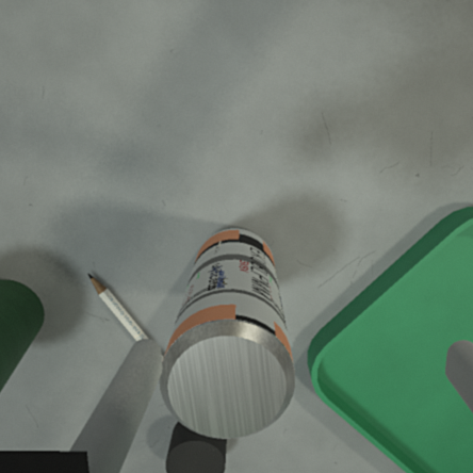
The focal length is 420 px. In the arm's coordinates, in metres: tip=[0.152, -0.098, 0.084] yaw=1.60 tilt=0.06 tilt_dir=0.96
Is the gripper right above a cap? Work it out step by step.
Cap: at (195, 458)
Going straight down, the gripper lands at: (267, 208)
Error right in the image ≈ -0.052 m
Error up in the image ≈ -0.174 m
Image right, in the arm's axes = (cos(yaw), sin(yaw)) = (cos(1.60), sin(1.60)) = (-0.029, 1.000)
Image up, in the arm's axes = (-sin(yaw), cos(yaw)) = (-1.000, -0.029)
Move = error right · image right + error up · image up = -0.052 · (-0.029, 1.000) + (-0.174) · (-1.000, -0.029) = (0.176, -0.047) m
Goal = tip + move = (0.152, -0.098) + (0.176, -0.047) = (0.328, -0.145) m
Distance to move = √(0.176² + (-0.047)²) = 0.182 m
Lined up (within 0.02 m)? 0.182 ≥ 0.02, so no
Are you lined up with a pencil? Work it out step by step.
Pencil: at (118, 310)
Going straight down, the gripper lands at: (267, 208)
Error right in the image ≈ -0.102 m
Error up in the image ≈ -0.068 m
Image right, in the arm's axes = (cos(yaw), sin(yaw)) = (cos(1.60), sin(1.60)) = (-0.029, 1.000)
Image up, in the arm's axes = (-sin(yaw), cos(yaw)) = (-1.000, -0.029)
Move = error right · image right + error up · image up = -0.102 · (-0.029, 1.000) + (-0.068) · (-1.000, -0.029) = (0.071, -0.100) m
Goal = tip + move = (0.152, -0.098) + (0.071, -0.100) = (0.223, -0.198) m
Distance to move = √(0.071² + (-0.100)²) = 0.123 m
Lined up (within 0.02 m)? 0.123 ≥ 0.02, so no
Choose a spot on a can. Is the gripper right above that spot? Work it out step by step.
Can: at (229, 342)
Going straight down, the gripper lands at: (267, 208)
Error right in the image ≈ -0.021 m
Error up in the image ≈ -0.018 m
Image right, in the arm's axes = (cos(yaw), sin(yaw)) = (cos(1.60), sin(1.60)) = (-0.029, 1.000)
Image up, in the arm's axes = (-sin(yaw), cos(yaw)) = (-1.000, -0.029)
Move = error right · image right + error up · image up = -0.021 · (-0.029, 1.000) + (-0.018) · (-1.000, -0.029) = (0.019, -0.020) m
Goal = tip + move = (0.152, -0.098) + (0.019, -0.020) = (0.171, -0.118) m
Distance to move = √(0.019² + (-0.020)²) = 0.028 m
Lined up (within 0.02 m)? 0.028 ≥ 0.02, so no
